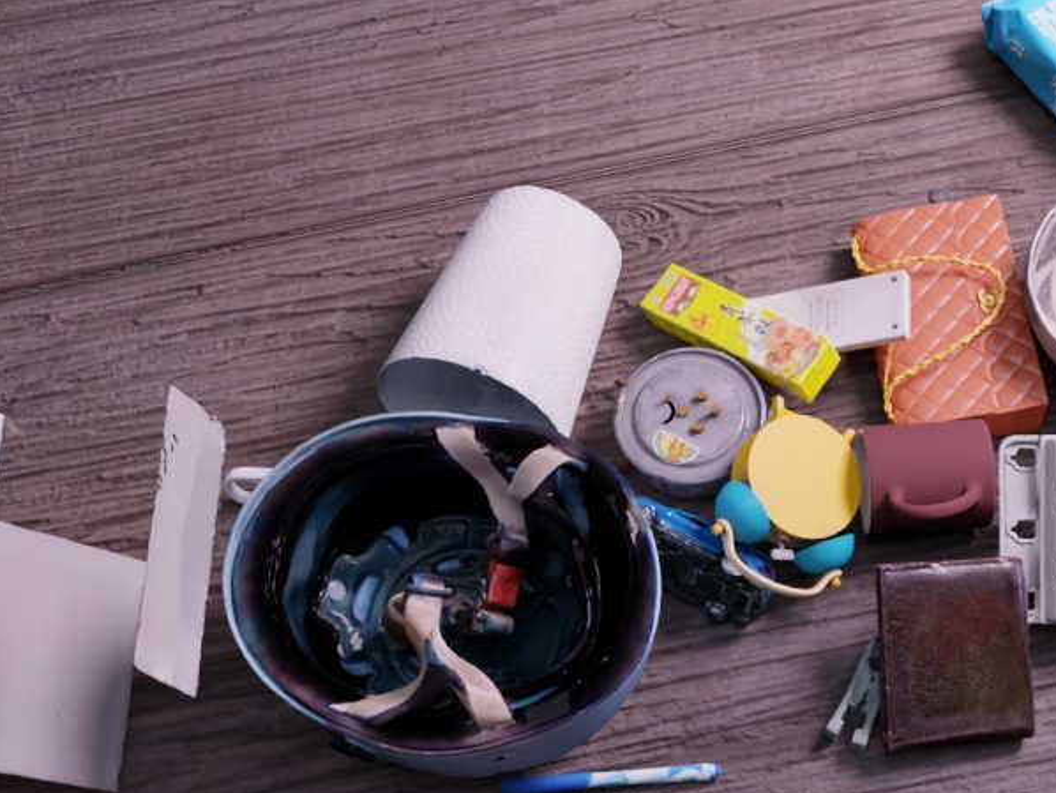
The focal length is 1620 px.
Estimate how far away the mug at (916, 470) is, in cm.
107.2
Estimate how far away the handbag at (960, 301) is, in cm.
114.4
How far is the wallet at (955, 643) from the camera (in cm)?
104.0
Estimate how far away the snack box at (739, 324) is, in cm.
113.4
